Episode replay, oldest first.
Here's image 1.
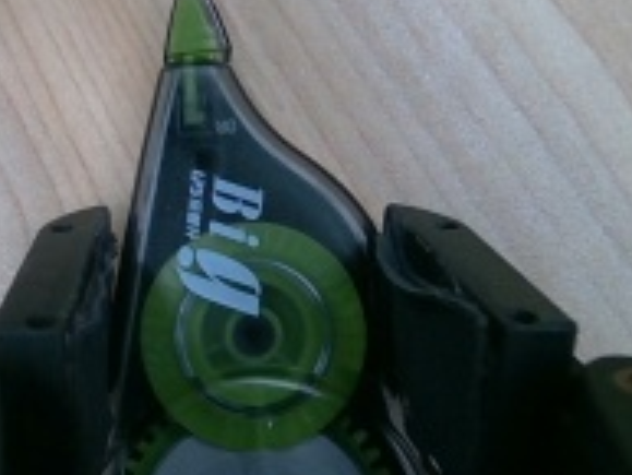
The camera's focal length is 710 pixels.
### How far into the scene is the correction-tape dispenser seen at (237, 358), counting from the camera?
~8.1 centimetres

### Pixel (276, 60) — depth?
~11.3 centimetres

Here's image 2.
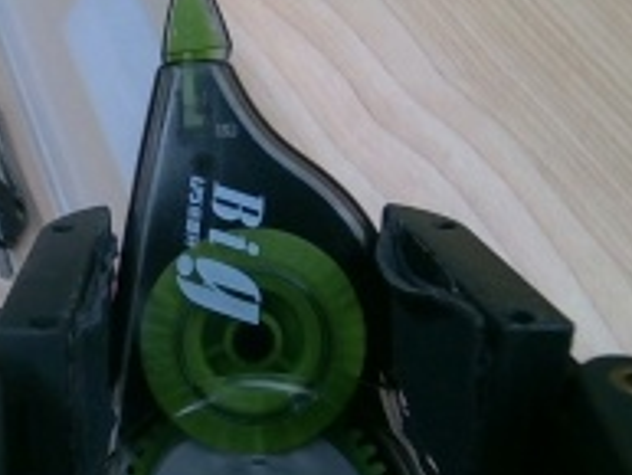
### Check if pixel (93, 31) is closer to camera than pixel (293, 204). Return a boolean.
false

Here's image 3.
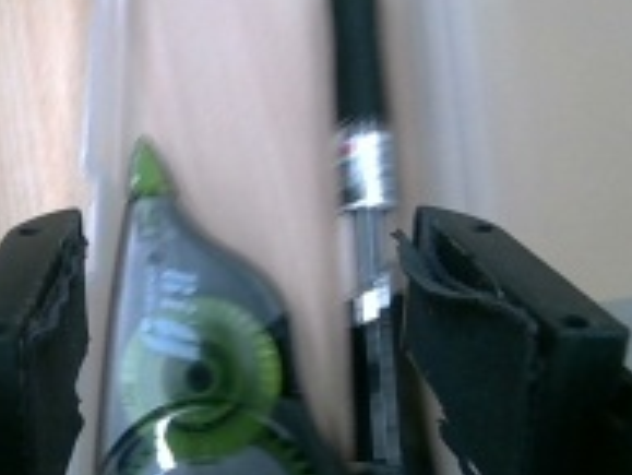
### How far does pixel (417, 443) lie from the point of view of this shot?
~14.0 centimetres

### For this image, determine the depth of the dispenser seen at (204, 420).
~12.9 centimetres

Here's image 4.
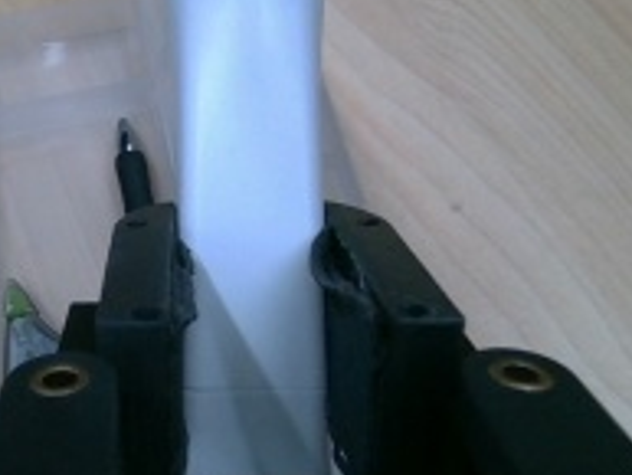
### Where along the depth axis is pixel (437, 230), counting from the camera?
~26.2 centimetres

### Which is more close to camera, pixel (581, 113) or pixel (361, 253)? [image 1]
pixel (361, 253)

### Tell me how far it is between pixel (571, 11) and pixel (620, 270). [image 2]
~8.7 centimetres

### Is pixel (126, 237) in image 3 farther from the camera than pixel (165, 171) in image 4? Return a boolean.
false

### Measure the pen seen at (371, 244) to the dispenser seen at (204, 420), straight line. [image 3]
~4.9 centimetres

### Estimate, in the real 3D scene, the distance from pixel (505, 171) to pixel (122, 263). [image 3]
~8.4 centimetres

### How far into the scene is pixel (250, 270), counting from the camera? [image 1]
~8.2 centimetres

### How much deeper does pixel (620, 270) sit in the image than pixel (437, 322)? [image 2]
~14.5 centimetres

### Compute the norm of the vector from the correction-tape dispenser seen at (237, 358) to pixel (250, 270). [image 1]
~1.0 centimetres

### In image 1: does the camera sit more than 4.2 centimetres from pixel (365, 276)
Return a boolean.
true

